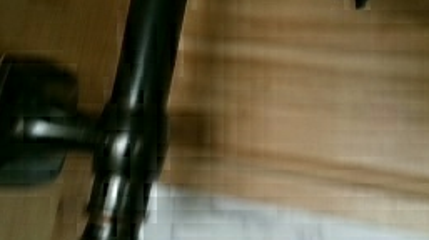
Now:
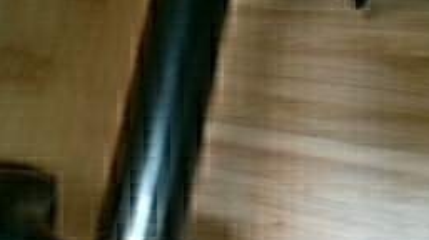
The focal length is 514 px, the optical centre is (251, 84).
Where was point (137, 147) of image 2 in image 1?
[136, 43]
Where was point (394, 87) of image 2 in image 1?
[335, 8]
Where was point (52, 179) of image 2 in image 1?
[75, 74]
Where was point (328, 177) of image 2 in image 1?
[283, 78]
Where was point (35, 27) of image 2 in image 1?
out of view
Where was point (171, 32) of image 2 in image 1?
out of view
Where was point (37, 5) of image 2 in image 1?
out of view
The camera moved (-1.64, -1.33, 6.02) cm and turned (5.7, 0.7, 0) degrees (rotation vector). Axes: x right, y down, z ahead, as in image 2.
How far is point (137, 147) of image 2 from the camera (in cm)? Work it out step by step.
Same point in image 1: (136, 43)
Lens distortion: small
Without the rotation = (136, 43) rotated by (-5.7, -0.7, 0) degrees = (130, 94)
Parallax in y = 94 - 147 = -53 px
Pixels from centre = 94 - 84 = 10 px
Depth = (focal length · move down - pixels from centre · move ahead) / parallax = (514 · (-1.33) - 10 · 6.02) / (-53) = (-683.62 - 60.2) / (-53) = -743.82 / (-53) = 14.0 cm
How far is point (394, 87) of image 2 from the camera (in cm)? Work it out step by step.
Same point in image 1: (335, 8)
Lens distortion: small
Without the rotation = (335, 8) rotated by (-5.7, -0.7, 0) degrees = (328, 60)
Parallax in x = 328 - 394 = -66 px
Pixels from centre = 328 - 251 = 77 px
Depth = (focal length · move right - pixels from centre · move ahead) / parallax = (514 · (-1.64) - 77 · 6.02) / (-66) = (-842.96 - 463.54) / (-66) = -1306.5 / (-66) = 19.8 cm
